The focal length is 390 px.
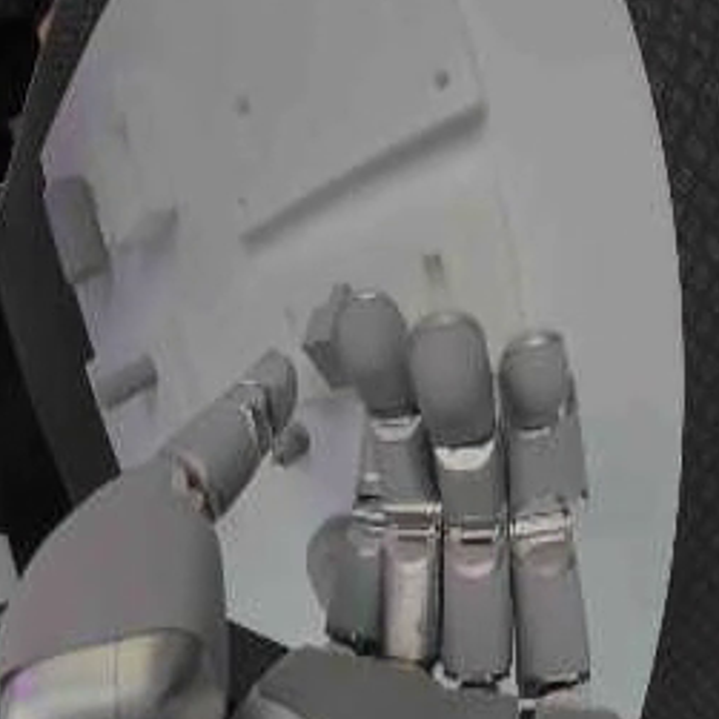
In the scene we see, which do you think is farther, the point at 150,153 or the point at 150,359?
the point at 150,359

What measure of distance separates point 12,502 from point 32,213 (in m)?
0.372

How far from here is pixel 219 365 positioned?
0.656 ft

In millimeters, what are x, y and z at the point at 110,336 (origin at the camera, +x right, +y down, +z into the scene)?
(-186, -19, 258)

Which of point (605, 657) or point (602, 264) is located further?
point (605, 657)

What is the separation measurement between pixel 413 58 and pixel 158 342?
0.178m

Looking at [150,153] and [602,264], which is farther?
[150,153]

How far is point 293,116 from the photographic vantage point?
0.454 ft

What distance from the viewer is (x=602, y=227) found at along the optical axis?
10.7 centimetres

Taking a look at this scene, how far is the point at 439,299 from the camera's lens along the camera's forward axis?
0.426 ft

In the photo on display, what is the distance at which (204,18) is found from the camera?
149 millimetres

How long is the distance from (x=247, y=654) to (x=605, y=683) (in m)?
0.277

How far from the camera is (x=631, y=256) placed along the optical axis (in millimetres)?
104

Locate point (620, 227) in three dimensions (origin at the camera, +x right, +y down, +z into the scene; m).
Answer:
(0.079, -0.034, 0.104)

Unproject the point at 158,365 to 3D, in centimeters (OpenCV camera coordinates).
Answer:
(-11.9, 0.0, 21.5)

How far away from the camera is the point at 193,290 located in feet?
0.649

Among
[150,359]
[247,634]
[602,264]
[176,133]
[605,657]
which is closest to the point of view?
[602,264]

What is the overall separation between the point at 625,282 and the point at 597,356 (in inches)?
0.83

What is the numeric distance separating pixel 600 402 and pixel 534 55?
90 millimetres

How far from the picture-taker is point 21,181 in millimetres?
309

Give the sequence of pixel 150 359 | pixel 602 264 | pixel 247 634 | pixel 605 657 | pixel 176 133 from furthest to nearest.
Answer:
pixel 247 634 → pixel 150 359 → pixel 176 133 → pixel 605 657 → pixel 602 264

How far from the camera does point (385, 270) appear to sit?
137 mm

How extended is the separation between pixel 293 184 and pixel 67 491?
54.7 cm
